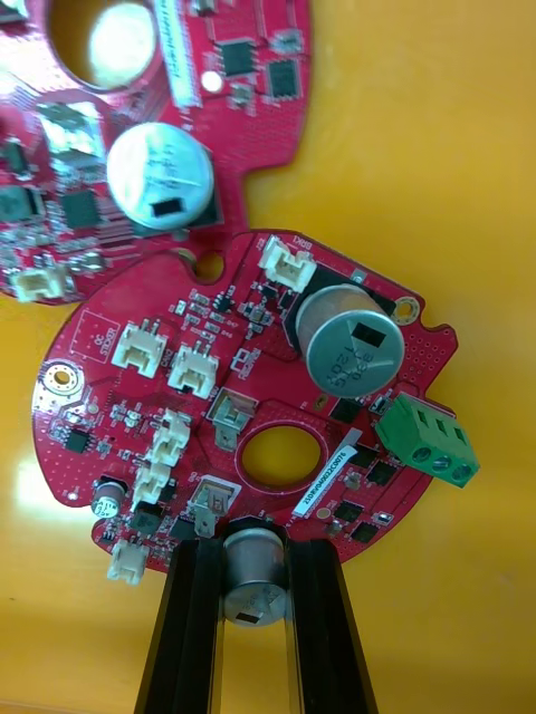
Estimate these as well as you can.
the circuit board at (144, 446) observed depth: 10 cm
